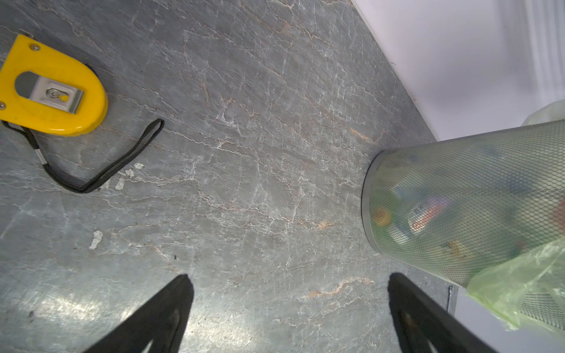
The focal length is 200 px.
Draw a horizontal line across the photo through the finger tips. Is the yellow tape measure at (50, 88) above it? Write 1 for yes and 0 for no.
1.
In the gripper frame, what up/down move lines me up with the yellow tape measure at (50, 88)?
Move 3.0 in up.
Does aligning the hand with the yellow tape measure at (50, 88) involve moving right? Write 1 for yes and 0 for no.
0
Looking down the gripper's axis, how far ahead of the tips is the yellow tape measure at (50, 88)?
The yellow tape measure at (50, 88): 3.6 in.
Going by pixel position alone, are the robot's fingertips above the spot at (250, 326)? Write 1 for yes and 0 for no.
1.
